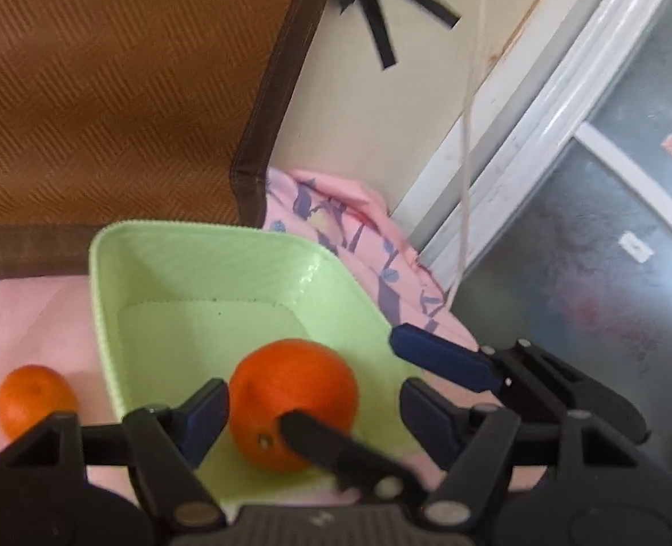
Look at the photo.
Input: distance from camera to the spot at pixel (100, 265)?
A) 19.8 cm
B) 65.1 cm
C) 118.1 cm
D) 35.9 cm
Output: A
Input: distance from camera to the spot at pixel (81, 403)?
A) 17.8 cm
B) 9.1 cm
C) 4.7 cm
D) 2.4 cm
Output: A
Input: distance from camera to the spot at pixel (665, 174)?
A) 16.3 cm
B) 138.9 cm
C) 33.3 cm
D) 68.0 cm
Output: C
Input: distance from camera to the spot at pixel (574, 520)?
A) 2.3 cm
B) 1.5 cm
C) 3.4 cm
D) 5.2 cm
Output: D
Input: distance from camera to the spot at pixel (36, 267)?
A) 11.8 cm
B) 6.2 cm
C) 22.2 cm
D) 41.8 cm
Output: C
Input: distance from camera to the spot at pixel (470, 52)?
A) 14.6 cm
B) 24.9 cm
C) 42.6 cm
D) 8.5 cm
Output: C
